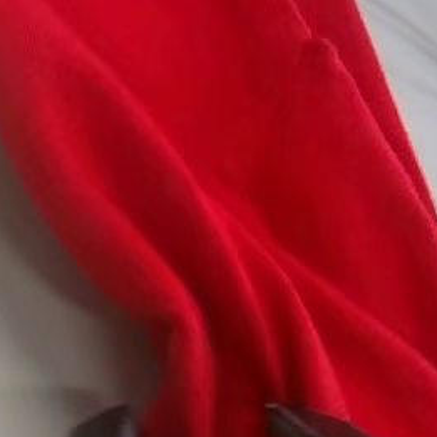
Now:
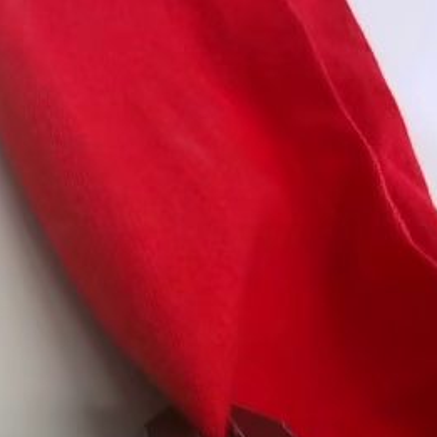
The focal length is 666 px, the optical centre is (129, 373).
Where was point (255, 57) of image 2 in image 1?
out of view
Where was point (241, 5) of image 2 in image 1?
out of view
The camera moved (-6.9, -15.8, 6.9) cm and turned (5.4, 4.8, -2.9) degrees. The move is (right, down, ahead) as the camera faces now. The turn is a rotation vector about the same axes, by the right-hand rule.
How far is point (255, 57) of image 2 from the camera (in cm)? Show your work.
Match in image 1: out of view, so can't triangulate
Depth: about 15.1 cm
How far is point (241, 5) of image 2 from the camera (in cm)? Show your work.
Match in image 1: out of view, so can't triangulate
Depth: about 15.3 cm
